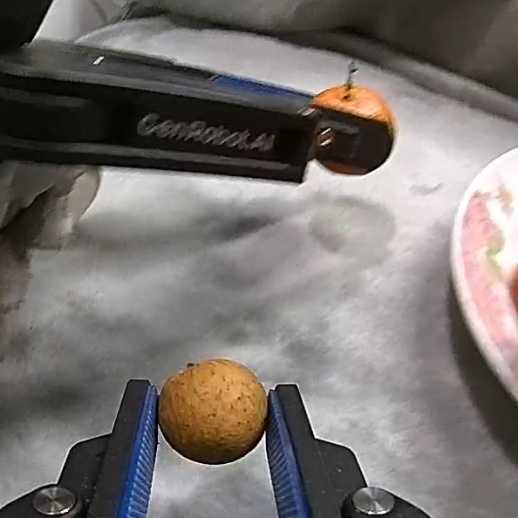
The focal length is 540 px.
For this image, determine the depth of the small round tan fruit at pixel [213, 406]. Give it in cm.
10.7
Is the breadth of the small round tan fruit at pixel [213, 406] smaller than 1 cm?
No
